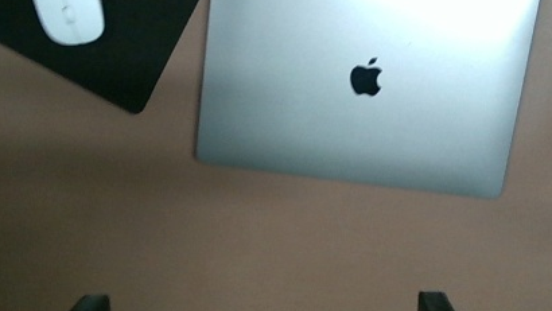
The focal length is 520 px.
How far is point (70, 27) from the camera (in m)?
0.473
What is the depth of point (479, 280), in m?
0.535
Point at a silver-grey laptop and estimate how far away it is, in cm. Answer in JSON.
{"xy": [357, 70], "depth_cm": 49.4}
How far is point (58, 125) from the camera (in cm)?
50.7
